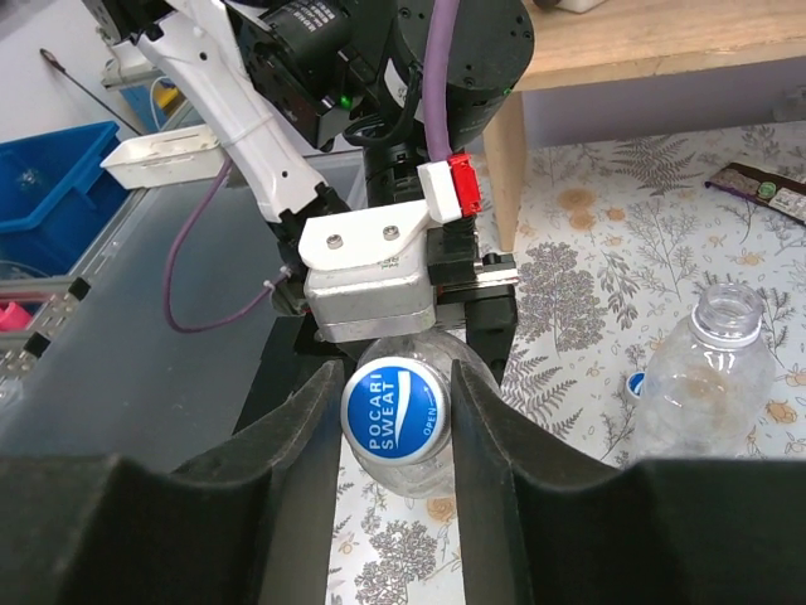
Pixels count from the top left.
(1) From the viewpoint of the camera, is the bottle at pixel (709, 378) to the right or left of the cap at pixel (396, 425)?
Solution: right
(2) Which way, closer to the camera or farther from it, must the cap at pixel (396, 425) be carried to arrive at the bottle at pixel (709, 378)?
Solution: farther
